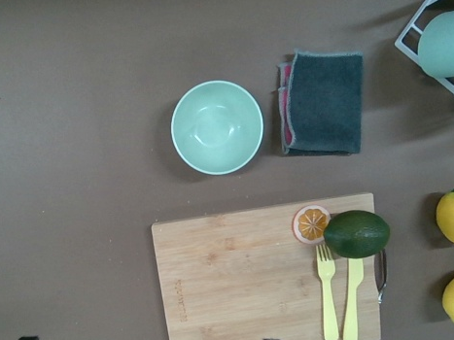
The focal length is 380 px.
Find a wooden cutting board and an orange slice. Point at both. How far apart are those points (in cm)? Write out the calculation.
Wooden cutting board: pixel (240, 285), depth: about 56.6 cm
Orange slice: pixel (311, 219), depth: about 54.7 cm
Gap in the image plane: about 14.2 cm
Depth gap = 56.6 - 54.7 = 1.9 cm
Total distance = sqrt(gap in the image plane^2 + depth gap^2) = sqrt(14.2^2 + 1.9^2) = 14.3 cm
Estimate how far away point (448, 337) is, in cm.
59.9
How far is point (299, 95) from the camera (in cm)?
51.8
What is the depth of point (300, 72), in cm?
51.6
